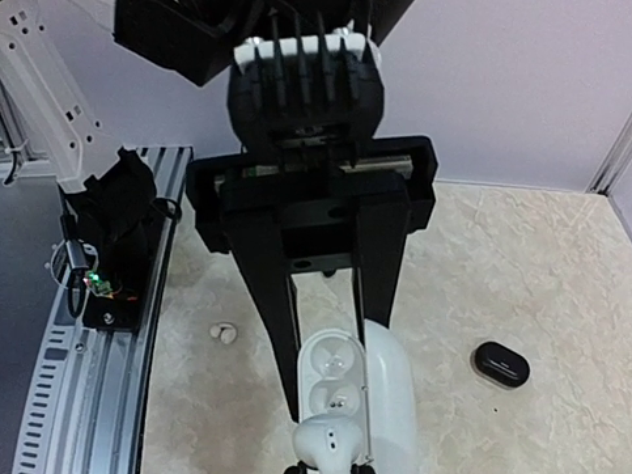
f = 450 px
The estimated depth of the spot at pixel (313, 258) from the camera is 20.7 centimeters.
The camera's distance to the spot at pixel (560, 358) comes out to 46.6 centimeters.
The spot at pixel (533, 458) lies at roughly 38.6 centimeters from the camera.
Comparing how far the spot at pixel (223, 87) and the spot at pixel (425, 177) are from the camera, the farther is the spot at pixel (223, 87).
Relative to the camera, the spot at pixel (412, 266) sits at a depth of 54.3 centimeters.
